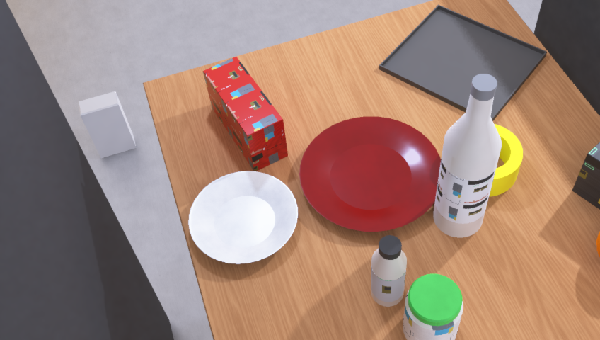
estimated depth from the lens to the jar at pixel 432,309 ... 90.7 centimeters
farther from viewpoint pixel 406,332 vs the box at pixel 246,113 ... the box at pixel 246,113
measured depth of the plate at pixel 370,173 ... 115.9 centimeters
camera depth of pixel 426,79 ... 127.6 centimeters
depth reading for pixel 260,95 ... 115.5 centimeters
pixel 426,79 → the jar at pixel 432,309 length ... 50.6 centimeters
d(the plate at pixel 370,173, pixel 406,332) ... 28.8 centimeters
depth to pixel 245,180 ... 115.5 centimeters
